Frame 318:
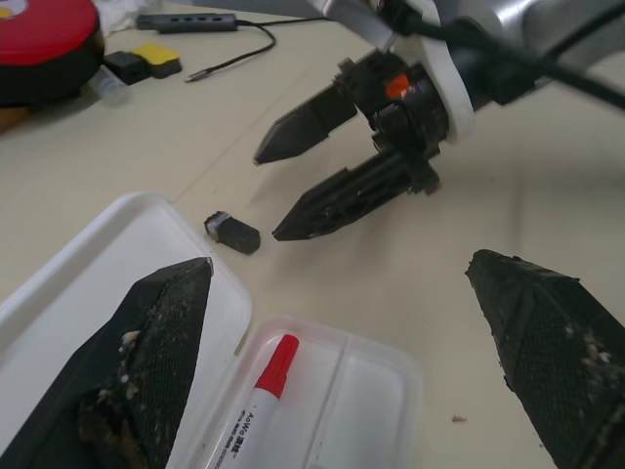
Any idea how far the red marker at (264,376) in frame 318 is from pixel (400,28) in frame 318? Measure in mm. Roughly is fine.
About 177mm
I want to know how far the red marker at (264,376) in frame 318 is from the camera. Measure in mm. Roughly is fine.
About 198mm
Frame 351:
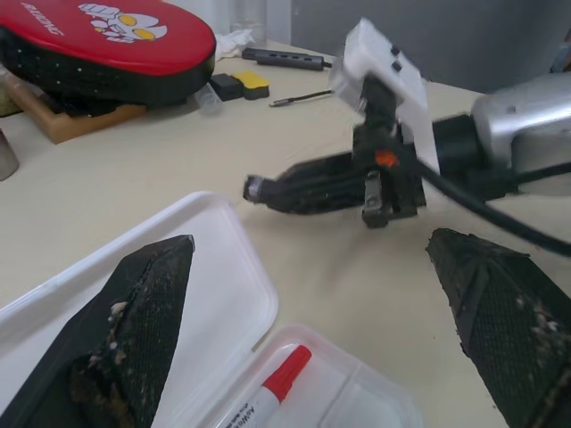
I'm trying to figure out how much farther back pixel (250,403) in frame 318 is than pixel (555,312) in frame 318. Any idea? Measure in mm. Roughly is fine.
About 126mm
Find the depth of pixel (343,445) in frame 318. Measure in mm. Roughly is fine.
About 182mm
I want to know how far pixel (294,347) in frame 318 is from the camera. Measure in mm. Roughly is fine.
About 209mm
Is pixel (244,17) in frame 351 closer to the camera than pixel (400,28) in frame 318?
No
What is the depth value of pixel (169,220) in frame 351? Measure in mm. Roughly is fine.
About 162mm
